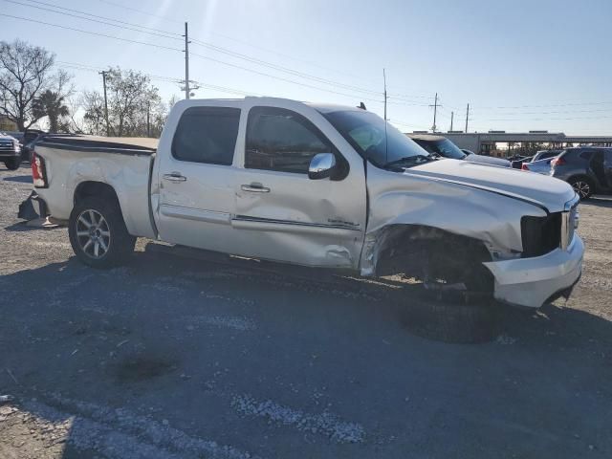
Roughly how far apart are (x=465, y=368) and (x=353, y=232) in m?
1.41

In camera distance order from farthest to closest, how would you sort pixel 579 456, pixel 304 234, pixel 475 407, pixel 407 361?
pixel 304 234 > pixel 407 361 > pixel 475 407 > pixel 579 456

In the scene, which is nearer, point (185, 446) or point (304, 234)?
point (185, 446)

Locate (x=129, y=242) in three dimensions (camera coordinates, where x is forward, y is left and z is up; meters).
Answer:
(5.89, 2.09, -0.15)

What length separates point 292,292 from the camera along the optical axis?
17.3 feet

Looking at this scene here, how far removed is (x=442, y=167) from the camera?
4.43 metres

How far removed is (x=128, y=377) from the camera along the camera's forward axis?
341 centimetres

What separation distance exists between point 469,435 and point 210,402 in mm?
1546

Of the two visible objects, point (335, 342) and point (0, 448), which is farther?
point (335, 342)

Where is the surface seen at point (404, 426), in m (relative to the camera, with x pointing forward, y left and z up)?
(2.90, -0.57, -1.14)

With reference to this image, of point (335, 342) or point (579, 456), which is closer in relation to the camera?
point (579, 456)

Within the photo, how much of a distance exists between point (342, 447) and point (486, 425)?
0.89 m

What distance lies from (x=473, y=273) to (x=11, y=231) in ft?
23.4

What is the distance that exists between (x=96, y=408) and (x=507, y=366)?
9.32 feet

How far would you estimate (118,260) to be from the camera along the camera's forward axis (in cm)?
586

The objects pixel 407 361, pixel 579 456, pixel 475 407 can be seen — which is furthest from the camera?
pixel 407 361

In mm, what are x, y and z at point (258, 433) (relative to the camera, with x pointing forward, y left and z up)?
(2797, 266, -1146)

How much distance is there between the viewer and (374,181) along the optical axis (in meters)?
4.18

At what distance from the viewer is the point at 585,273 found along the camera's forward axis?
20.2 ft

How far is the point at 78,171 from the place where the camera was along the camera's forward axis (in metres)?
5.93

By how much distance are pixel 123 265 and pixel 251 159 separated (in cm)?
236

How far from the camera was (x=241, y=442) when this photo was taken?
272 cm

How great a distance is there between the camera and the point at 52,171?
20.2 feet
